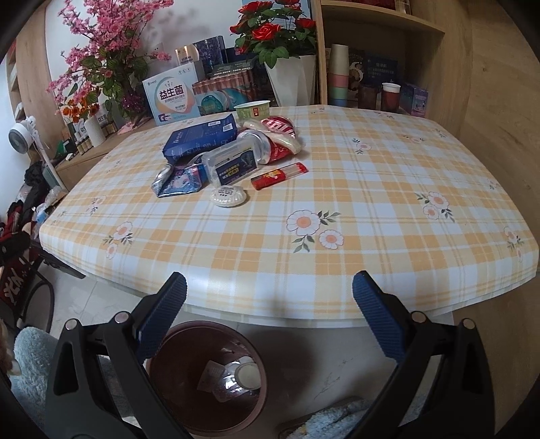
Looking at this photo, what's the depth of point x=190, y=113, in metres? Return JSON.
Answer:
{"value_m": 0.727}
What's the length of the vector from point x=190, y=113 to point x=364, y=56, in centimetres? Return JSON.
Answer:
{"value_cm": 73.4}
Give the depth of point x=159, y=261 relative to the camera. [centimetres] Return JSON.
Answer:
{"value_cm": 21.8}
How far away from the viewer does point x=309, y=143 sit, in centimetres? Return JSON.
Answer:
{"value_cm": 37.7}
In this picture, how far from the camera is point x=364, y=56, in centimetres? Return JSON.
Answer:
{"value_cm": 56.3}
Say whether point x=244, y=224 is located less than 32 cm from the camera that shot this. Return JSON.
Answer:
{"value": true}
